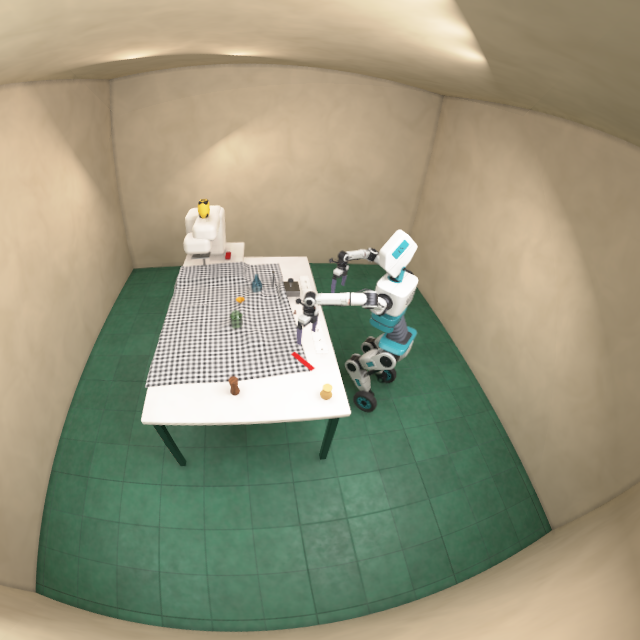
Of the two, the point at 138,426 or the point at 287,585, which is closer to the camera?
the point at 287,585

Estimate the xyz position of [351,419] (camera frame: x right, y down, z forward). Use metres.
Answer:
(0.258, 0.816, 2.370)

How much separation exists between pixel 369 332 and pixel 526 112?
9.030 ft

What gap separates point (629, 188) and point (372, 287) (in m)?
3.159

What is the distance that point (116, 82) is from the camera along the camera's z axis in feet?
6.772

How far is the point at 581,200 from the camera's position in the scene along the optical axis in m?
1.473

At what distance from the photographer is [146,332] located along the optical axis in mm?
2811

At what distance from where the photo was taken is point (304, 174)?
10.990 feet

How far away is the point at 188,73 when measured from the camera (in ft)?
7.422

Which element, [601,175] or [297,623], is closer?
[297,623]

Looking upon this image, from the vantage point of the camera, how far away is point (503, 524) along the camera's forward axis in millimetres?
1659

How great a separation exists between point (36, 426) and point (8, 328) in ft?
2.531

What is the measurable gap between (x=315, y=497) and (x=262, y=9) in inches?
109.92

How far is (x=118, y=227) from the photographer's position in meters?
3.089

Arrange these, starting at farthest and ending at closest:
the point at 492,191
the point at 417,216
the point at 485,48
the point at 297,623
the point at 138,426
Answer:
the point at 417,216, the point at 492,191, the point at 138,426, the point at 297,623, the point at 485,48

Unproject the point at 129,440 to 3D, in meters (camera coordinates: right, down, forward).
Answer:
(-1.498, 0.947, 1.910)

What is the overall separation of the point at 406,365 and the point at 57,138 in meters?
3.927

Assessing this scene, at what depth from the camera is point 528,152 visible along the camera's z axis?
6.135 feet

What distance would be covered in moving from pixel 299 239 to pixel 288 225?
0.849ft

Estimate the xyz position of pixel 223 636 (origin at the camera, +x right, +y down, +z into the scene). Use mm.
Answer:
(-517, 1695, 906)

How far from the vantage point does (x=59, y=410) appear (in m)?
1.806

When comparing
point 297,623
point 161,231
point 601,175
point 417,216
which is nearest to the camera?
point 297,623

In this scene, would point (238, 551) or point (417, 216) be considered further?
point (417, 216)
